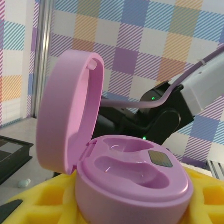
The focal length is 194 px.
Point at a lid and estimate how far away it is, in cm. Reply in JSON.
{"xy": [69, 116], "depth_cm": 5.7}
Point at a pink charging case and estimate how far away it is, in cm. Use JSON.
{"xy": [134, 177], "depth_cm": 6.8}
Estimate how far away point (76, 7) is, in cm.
72.2
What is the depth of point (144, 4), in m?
0.68
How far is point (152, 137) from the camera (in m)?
0.27
